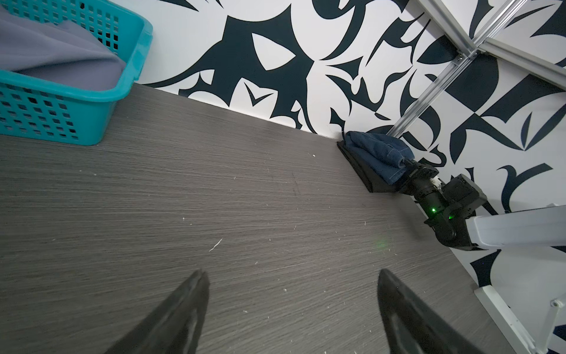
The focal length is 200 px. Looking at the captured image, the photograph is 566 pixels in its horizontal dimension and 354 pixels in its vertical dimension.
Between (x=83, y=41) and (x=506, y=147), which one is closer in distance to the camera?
(x=83, y=41)

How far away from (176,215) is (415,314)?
0.944 feet

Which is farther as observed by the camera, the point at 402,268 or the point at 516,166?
the point at 516,166

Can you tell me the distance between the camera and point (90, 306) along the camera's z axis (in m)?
0.183

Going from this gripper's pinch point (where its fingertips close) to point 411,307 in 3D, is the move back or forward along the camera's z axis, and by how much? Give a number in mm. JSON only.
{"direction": "back", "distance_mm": 24}

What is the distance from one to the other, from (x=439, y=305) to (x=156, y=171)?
587mm

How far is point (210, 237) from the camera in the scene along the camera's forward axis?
276 mm

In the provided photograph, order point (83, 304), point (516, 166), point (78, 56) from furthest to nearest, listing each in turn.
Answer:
point (516, 166) → point (78, 56) → point (83, 304)

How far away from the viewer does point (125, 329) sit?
7.27 inches

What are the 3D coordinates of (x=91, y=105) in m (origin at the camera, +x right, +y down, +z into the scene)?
(-0.223, -0.067, 0.222)

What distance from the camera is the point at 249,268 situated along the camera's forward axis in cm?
27.5

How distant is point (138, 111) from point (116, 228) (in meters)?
0.219

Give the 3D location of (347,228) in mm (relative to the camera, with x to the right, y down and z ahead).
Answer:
(124, 119, 429)

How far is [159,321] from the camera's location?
64 mm

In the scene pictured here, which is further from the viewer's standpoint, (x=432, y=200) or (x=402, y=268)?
(x=432, y=200)

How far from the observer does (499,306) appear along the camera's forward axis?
0.470 m

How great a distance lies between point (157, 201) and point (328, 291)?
28.3 cm

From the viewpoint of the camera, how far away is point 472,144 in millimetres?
629

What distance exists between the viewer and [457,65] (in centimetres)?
66.5

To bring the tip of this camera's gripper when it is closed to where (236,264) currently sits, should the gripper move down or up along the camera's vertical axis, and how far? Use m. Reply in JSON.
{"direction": "down", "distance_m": 0.070}

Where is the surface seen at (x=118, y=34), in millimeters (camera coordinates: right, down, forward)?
(-311, -226, 357)

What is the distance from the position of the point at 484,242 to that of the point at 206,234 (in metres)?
0.517

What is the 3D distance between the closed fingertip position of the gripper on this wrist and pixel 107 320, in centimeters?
20.6

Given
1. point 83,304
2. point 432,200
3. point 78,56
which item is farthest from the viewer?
point 432,200

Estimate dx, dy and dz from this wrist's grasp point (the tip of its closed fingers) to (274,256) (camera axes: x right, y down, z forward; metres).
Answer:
(-0.022, 0.074, 0.211)

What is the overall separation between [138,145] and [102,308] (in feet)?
0.698

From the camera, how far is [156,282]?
217 mm
